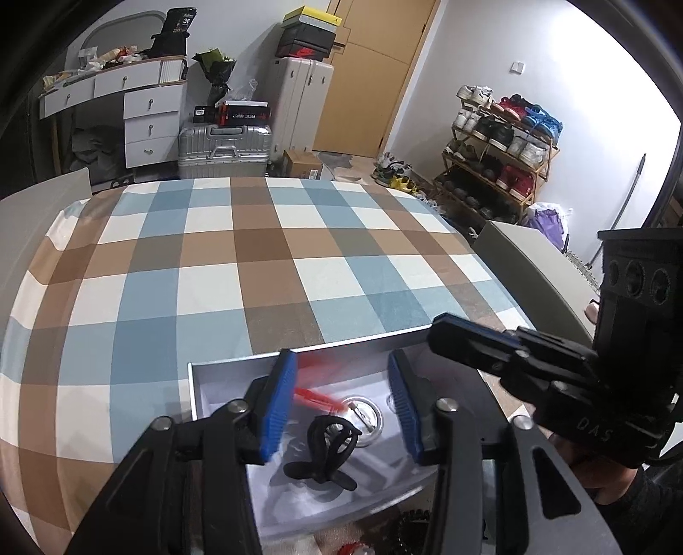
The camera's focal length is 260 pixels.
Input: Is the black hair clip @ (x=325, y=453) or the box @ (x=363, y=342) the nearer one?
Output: the black hair clip
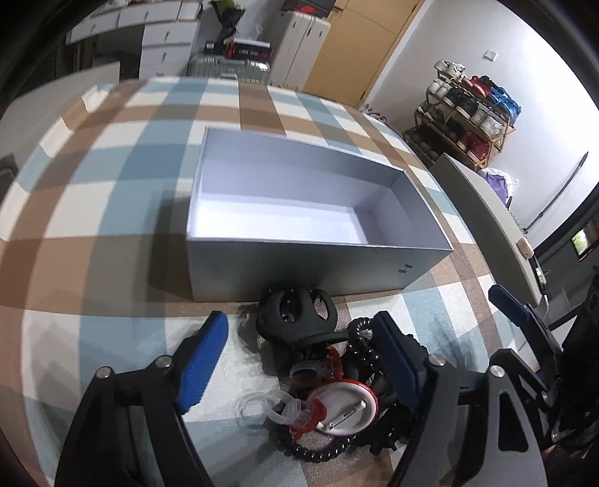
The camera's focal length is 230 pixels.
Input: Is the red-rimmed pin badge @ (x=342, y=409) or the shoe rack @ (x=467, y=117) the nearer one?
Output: the red-rimmed pin badge
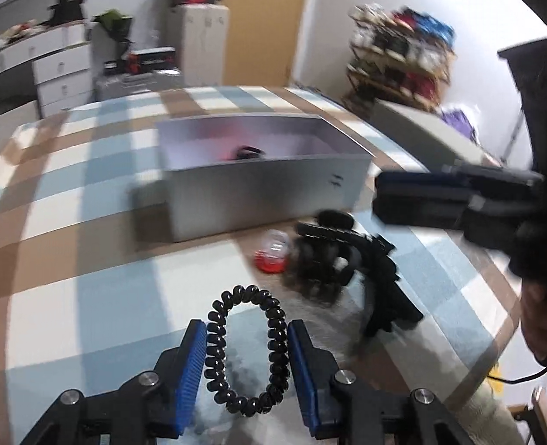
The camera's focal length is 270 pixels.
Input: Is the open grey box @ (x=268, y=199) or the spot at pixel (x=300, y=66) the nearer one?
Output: the open grey box @ (x=268, y=199)
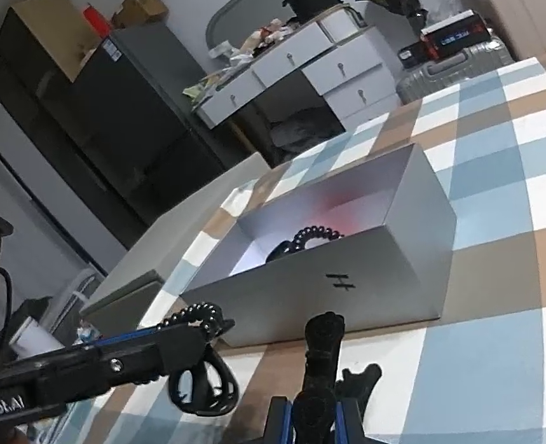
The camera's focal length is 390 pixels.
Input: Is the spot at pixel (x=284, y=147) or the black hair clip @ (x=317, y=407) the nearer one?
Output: the black hair clip @ (x=317, y=407)
